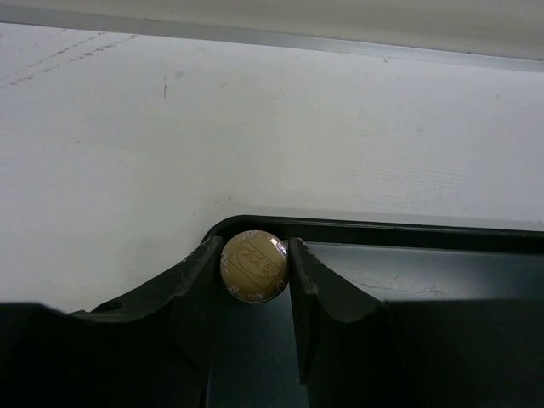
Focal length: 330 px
Question: Camera distance of the spot at pixel 63,239?
Answer: That's 29.1 centimetres.

Question: I need to know: is the spot at pixel 365,246 nearer the camera than the spot at pixel 519,37 is?
Answer: Yes.

Question: Which one's further back, the spot at pixel 303,22 or the spot at pixel 196,274?
Answer: The spot at pixel 303,22 is more distant.

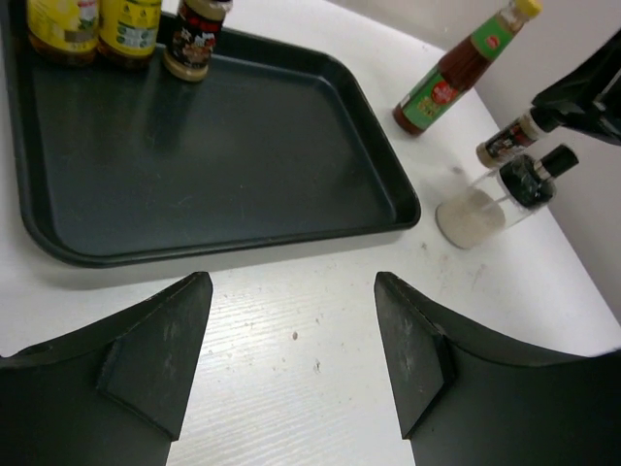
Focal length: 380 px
Question: Camera distance of the spot at pixel 327,378?
Answer: That's 27.5 centimetres.

Question: I need to know: is the spot at pixel 362,295 nearer the camera than the spot at pixel 501,80 is?
Answer: Yes.

Question: Which one's further back, the spot at pixel 67,210 or the spot at pixel 415,16?
Answer: The spot at pixel 415,16 is more distant.

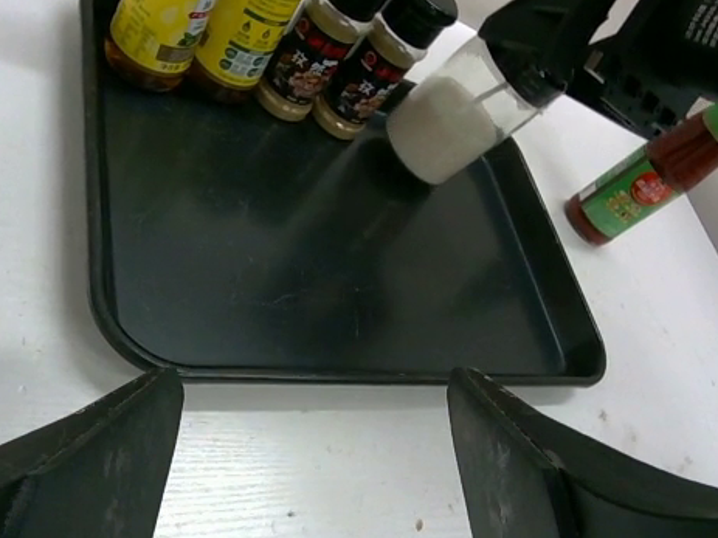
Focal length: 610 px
Question: Camera distance of the spot at pixel 422,174?
Answer: That's 42.1 centimetres.

Question: I need to know: is the spot at pixel 258,437 nearer the camera than the spot at pixel 652,101 is?
Answer: Yes.

Question: Which one's further back, the spot at pixel 549,472 or the spot at pixel 478,171?
Answer: The spot at pixel 478,171 is more distant.

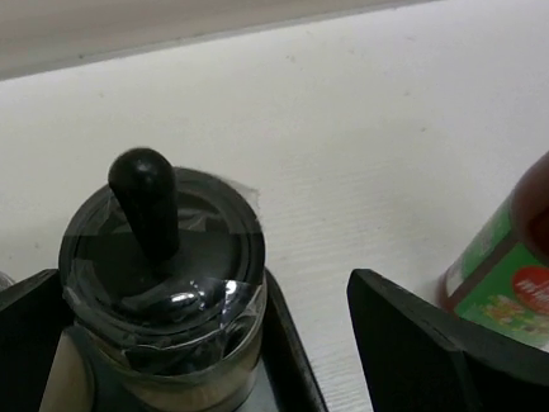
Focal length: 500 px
Question: Camera distance of the spot at pixel 136,129?
Answer: That's 31.2 centimetres.

Question: I need to know: is the spot at pixel 389,96 nearer the camera than the spot at pixel 477,399 is?
Answer: No.

Question: Which one's further back, the spot at pixel 200,294 or the spot at pixel 520,0?
Answer: The spot at pixel 520,0 is more distant.

